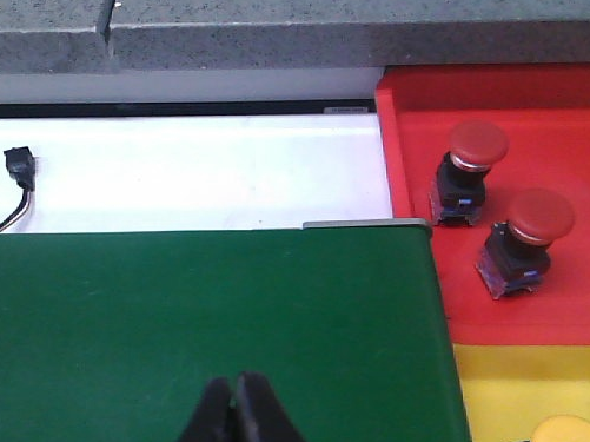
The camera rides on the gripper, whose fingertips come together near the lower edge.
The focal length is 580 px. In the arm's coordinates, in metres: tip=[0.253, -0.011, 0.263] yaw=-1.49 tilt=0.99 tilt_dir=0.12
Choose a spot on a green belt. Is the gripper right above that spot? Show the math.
Green belt: at (144, 349)
Going straight down, the gripper lands: below the image
Gap right in the image: about -0.067 m
Gap up in the image: about 0.109 m
Image right, in the arm's axes = (cos(yaw), sin(yaw)) = (cos(-1.49), sin(-1.49)) = (0.081, -0.997)
Image up, in the arm's axes = (-sin(yaw), cos(yaw)) = (0.997, 0.081)
Move = gap right * image right + gap up * image up = -0.067 * (0.081, -0.997) + 0.109 * (0.997, 0.081) = (0.103, 0.076) m
Goal = tip + move = (0.253, -0.011) + (0.103, 0.076) = (0.356, 0.065) m
Length of the move = sqrt(0.103^2 + 0.076^2) = 0.128 m
Lined up (within 0.02 m)? 0.128 >= 0.02, so no
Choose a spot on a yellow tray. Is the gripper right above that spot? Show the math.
Yellow tray: at (532, 396)
Going straight down, the gripper lands: below the image
Gap right in the image: about 0.163 m
Gap up in the image: about 0.103 m
Image right, in the arm's axes = (cos(yaw), sin(yaw)) = (cos(-1.49), sin(-1.49)) = (0.081, -0.997)
Image up, in the arm's axes = (-sin(yaw), cos(yaw)) = (0.997, 0.081)
Move = gap right * image right + gap up * image up = 0.163 * (0.081, -0.997) + 0.103 * (0.997, 0.081) = (0.116, -0.154) m
Goal = tip + move = (0.253, -0.011) + (0.116, -0.154) = (0.369, -0.165) m
Length of the move = sqrt(0.116^2 + (-0.154)^2) = 0.193 m
Lined up (within 0.02 m)? 0.193 >= 0.02, so no
